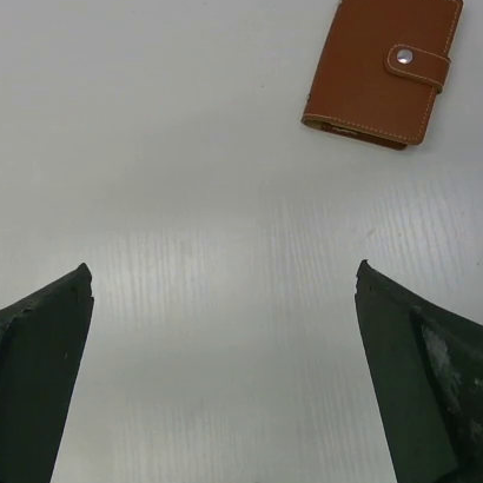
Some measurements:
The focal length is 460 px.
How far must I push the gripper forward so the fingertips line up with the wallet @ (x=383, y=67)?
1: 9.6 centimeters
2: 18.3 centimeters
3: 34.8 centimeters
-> 2
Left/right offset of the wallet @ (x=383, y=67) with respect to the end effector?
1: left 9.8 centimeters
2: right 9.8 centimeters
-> 2
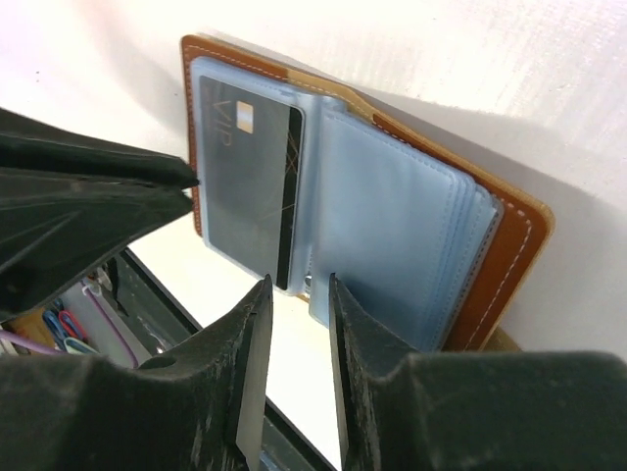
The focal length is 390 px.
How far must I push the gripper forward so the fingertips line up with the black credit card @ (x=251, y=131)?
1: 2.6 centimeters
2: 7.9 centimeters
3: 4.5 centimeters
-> 3
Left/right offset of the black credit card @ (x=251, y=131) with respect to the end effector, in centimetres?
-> Left 1.8 centimeters
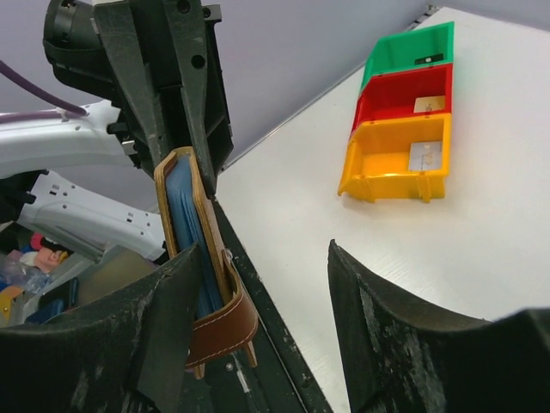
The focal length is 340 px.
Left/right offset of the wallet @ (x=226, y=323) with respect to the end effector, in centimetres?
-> Left 1.6 centimeters
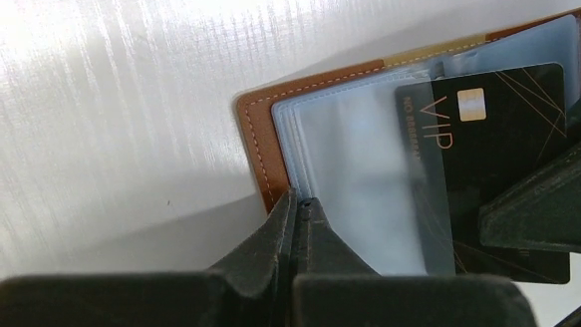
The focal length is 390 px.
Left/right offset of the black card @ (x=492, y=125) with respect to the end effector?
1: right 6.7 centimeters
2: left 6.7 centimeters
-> 1
